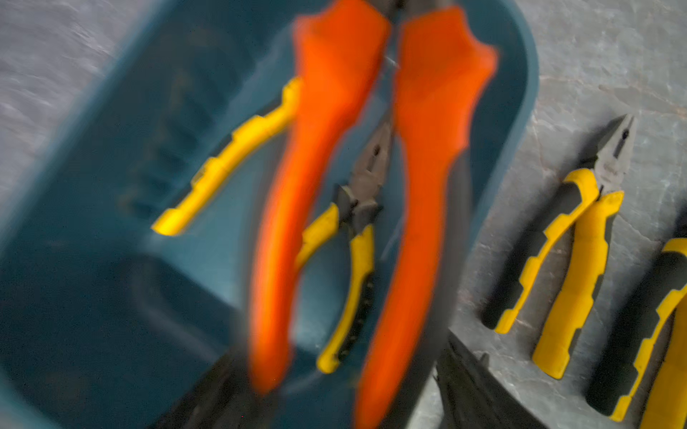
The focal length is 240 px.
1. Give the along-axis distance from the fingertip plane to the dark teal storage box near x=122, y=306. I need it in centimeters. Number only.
3.2
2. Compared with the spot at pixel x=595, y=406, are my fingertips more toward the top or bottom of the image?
top
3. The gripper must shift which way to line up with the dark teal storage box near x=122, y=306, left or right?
left
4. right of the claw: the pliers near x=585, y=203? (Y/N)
Y
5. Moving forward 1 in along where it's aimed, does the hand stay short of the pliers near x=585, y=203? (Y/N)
Y
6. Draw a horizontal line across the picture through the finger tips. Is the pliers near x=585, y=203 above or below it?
above
